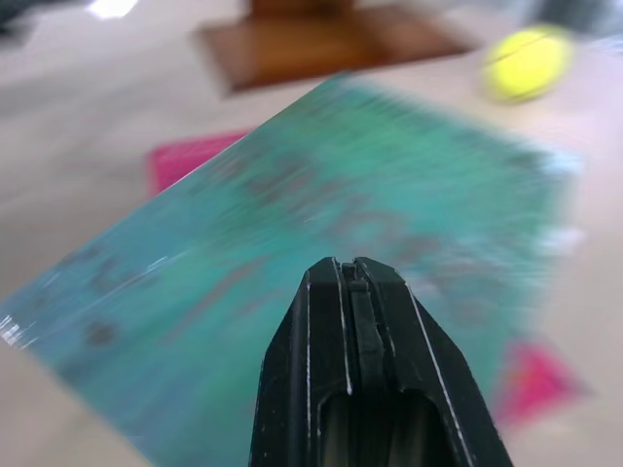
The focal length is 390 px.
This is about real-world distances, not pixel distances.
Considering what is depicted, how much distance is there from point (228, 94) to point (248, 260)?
0.261 meters

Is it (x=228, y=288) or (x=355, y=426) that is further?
(x=228, y=288)

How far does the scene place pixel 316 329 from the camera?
2.59 inches

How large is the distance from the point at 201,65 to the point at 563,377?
39.9 centimetres

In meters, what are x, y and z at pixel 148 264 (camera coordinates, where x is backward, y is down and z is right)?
(-0.133, 0.010, -0.055)

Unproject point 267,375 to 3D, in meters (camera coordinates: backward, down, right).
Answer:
(-0.063, 0.023, -0.007)

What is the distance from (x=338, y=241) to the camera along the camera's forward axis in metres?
0.146

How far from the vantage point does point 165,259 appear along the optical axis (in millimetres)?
135

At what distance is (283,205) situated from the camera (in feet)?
0.520

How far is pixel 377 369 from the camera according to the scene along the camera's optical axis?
2.40 inches

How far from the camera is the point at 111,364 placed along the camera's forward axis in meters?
0.107

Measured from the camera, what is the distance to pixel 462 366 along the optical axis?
0.202 ft

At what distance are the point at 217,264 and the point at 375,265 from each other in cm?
6.7

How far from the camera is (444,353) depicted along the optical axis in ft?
0.208

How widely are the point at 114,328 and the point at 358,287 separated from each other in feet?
0.262

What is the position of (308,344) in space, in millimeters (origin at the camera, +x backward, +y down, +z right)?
(-63, 18, 0)

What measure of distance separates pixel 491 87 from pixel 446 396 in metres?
0.380

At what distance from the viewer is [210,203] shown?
16.1 cm

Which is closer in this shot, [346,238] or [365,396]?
[365,396]

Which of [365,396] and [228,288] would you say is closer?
[365,396]
